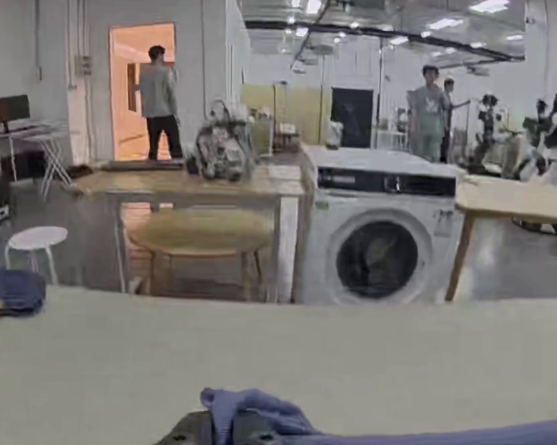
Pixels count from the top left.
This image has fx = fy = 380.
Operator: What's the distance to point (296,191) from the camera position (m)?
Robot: 1.50m
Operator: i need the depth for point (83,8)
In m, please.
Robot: 5.00m
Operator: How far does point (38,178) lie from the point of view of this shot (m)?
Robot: 4.53m
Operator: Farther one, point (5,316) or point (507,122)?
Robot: Point (507,122)
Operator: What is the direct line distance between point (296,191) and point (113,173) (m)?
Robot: 0.88m
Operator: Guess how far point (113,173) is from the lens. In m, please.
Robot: 1.69m
